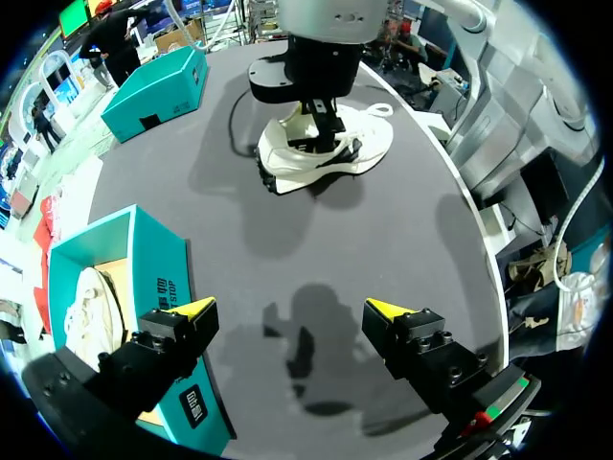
Q: distance camera the shoe at column 374, row 139
A: roughly 13.3 inches
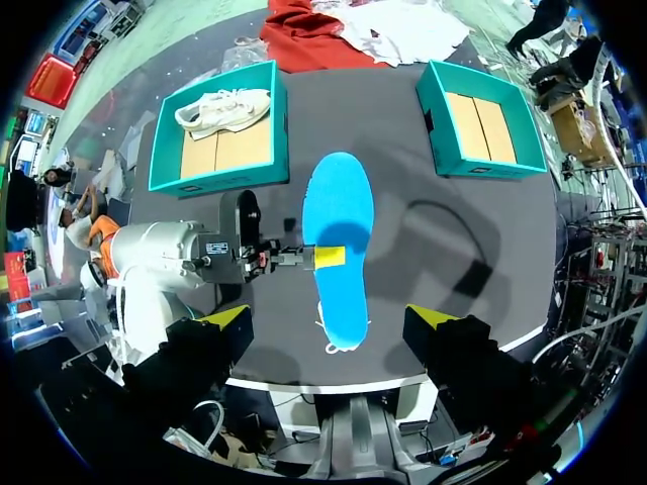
Q: distance camera the insole at column 339, row 237
A: roughly 10.2 inches
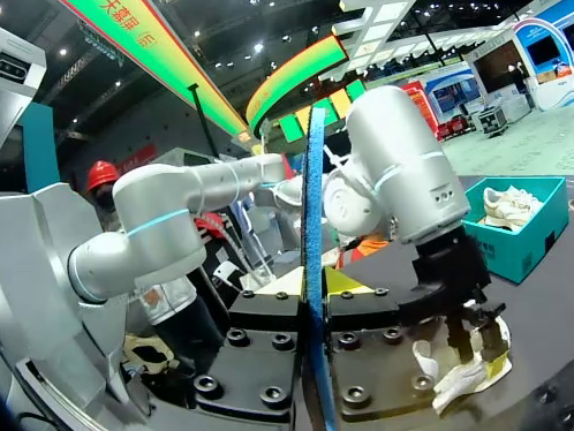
Q: distance camera the spot at pixel column 116, row 118
A: roughly 242.6 inches
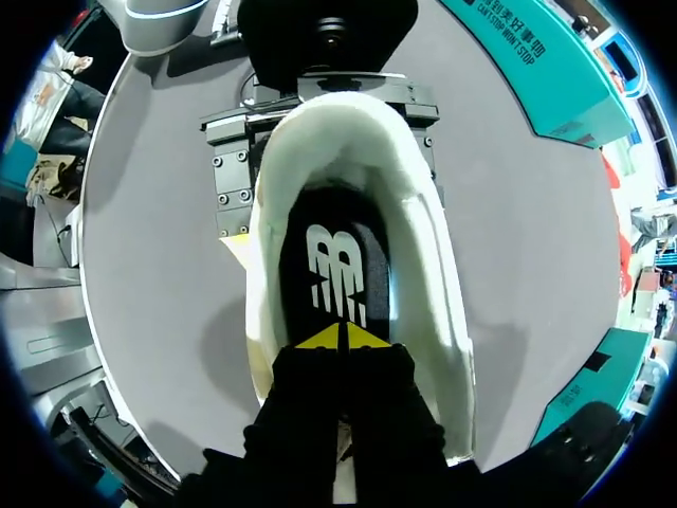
Q: distance camera the spot at pixel column 249, row 180
A: roughly 4.0 inches
